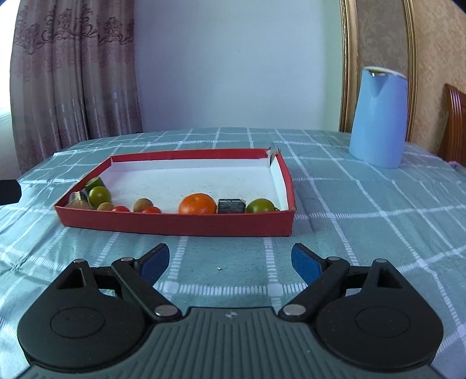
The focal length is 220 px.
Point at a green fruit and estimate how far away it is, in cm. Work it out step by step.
Pixel: (259, 205)
Endpoints: (247, 206), (273, 204)
Apparent size = √((273 − 247)² + (206 − 204)²) = 26 px
Real size ≈ 2.9 cm
Distance from the camera = focal length × real size ÷ apparent size = 220 × 2.9 ÷ 26 = 24.5 cm
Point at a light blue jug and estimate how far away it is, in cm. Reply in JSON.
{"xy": [381, 116], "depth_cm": 37.9}
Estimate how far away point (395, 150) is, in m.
0.39
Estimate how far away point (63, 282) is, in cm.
6.2
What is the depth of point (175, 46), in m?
1.03
